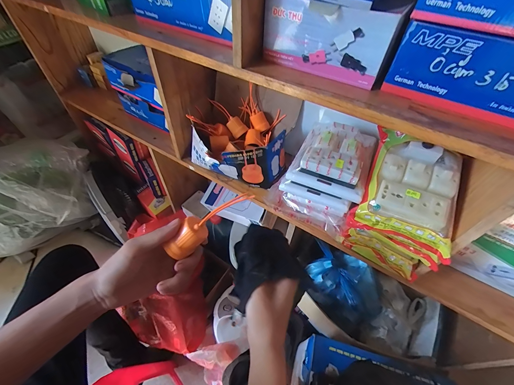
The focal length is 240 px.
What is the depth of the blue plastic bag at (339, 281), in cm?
70.6
